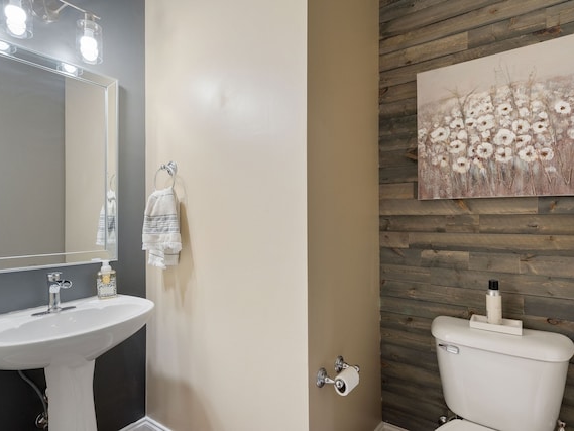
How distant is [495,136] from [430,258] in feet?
2.10

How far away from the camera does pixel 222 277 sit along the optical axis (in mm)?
1441

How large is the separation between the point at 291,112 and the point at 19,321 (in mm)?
1341

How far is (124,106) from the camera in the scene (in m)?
1.74

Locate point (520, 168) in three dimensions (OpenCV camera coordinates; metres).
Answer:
(1.01, -0.21, 1.37)

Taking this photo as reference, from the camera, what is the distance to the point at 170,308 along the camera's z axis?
1676mm

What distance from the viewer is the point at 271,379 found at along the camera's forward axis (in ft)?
4.18

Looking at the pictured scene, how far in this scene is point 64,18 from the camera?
1486 millimetres

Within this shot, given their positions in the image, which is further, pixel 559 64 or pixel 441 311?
pixel 441 311

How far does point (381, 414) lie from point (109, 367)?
1.50 metres

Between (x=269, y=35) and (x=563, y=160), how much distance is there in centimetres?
129

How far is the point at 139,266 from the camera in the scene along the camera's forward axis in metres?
1.80

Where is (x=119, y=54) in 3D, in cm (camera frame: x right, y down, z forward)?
(-91, -88, 170)

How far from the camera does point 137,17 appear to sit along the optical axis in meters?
1.78

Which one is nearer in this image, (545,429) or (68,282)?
(545,429)

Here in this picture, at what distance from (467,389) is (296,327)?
77 centimetres

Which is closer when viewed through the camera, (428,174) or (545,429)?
(545,429)

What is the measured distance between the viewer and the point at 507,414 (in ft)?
4.01

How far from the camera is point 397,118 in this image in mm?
1703

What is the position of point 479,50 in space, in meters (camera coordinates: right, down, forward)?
(0.90, -0.77, 1.48)

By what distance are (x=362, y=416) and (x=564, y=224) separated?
1256 mm
